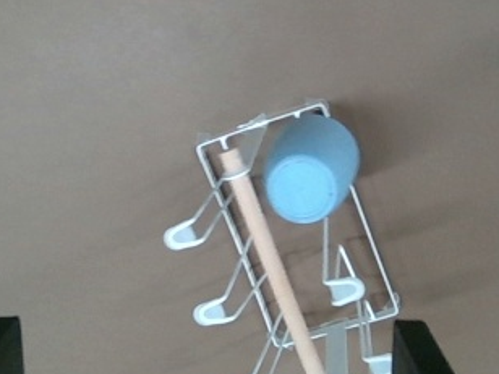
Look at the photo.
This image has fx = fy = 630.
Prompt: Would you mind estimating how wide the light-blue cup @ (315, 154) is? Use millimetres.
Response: 66mm

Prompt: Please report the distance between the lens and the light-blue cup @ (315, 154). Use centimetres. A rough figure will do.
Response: 46cm

